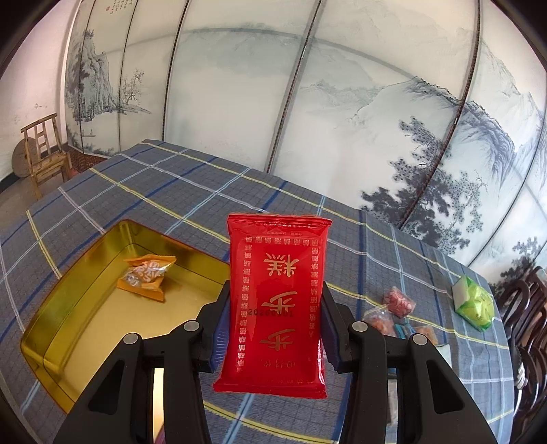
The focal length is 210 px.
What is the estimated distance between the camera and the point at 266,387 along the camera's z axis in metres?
0.084

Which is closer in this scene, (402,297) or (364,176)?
(402,297)

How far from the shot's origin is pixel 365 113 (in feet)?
1.625

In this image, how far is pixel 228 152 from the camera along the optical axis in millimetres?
708

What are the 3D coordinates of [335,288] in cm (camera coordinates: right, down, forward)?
(9.3, 8.6, 30.5)

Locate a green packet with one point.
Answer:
(473, 304)

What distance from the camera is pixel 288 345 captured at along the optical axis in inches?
3.58

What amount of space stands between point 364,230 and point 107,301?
0.494 m

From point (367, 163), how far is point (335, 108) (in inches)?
7.51

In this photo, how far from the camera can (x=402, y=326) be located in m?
0.242

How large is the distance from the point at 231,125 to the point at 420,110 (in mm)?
612

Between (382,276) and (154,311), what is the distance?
372mm

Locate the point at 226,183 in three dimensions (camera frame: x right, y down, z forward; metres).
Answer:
(-0.108, -0.108, 0.457)

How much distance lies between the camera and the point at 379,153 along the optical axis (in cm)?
54.7

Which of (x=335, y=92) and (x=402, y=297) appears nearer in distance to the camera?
(x=402, y=297)

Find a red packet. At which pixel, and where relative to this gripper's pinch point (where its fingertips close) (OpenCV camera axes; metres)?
[275, 307], offset (-0.001, 0.000, -0.033)

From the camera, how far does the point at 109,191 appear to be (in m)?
0.336

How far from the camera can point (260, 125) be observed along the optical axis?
62.2 centimetres

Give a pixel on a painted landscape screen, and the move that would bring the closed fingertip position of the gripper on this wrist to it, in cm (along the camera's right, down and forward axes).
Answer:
(342, 112), offset (19.5, -38.3, 39.1)

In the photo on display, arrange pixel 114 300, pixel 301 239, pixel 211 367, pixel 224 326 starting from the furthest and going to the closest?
pixel 114 300, pixel 301 239, pixel 224 326, pixel 211 367
